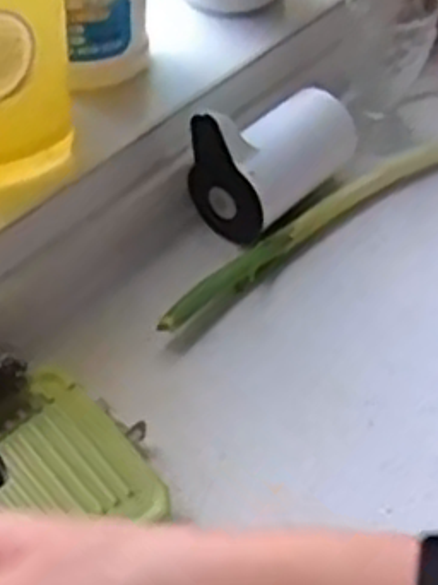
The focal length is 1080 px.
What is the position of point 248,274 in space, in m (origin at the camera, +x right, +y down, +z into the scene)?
(0.019, -0.011, 0.723)

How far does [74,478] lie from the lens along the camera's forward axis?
1.964 feet

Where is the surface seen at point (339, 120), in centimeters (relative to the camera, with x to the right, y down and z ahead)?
(8.5, -12.2, 79.0)

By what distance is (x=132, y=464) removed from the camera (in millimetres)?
605

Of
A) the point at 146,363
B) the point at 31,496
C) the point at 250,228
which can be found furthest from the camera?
the point at 250,228

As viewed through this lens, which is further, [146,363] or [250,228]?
[250,228]

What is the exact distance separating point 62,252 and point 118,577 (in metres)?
0.382

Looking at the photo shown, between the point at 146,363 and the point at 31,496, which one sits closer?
the point at 31,496

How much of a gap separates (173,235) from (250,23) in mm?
174

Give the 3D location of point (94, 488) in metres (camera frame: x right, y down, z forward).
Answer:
(-0.069, 0.109, 0.596)

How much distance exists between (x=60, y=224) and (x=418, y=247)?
0.258 metres

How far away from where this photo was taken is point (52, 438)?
0.611 m

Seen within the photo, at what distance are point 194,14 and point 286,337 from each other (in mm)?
262

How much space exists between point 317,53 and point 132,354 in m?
0.278

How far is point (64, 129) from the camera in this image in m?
0.678

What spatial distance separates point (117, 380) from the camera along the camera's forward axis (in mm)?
671

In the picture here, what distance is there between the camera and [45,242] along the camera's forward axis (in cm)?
69.1

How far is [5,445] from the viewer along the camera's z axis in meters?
0.609

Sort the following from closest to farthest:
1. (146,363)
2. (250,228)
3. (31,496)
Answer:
(31,496), (146,363), (250,228)

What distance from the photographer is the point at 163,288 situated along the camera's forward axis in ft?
2.439

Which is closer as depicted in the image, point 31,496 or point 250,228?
point 31,496

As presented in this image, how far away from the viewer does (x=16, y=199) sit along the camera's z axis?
682 mm

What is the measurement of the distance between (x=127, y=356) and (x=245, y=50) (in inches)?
10.63
